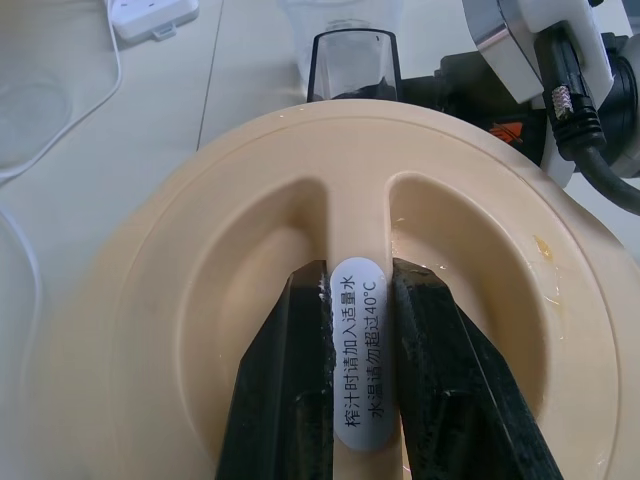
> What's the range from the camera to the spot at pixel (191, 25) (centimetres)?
39.7 centimetres
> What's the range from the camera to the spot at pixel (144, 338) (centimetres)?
9.3 centimetres
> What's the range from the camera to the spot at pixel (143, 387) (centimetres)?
8.9 centimetres
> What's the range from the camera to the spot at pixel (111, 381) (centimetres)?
9.0 centimetres
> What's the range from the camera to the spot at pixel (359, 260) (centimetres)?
9.1 centimetres
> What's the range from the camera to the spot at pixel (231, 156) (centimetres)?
11.2 centimetres
